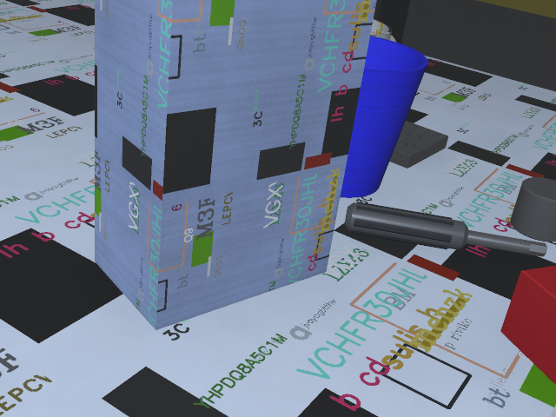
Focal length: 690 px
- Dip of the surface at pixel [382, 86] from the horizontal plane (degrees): 82°
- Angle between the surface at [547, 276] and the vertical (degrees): 90°
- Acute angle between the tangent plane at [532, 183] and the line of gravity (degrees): 90°
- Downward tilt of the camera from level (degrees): 28°
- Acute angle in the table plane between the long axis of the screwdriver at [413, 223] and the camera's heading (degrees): 86°
